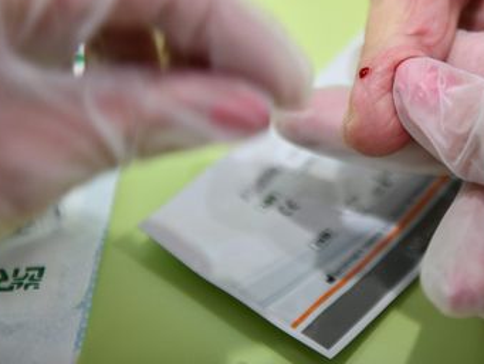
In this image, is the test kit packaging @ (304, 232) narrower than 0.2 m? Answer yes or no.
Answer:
yes
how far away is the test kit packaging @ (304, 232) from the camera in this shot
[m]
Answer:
0.412
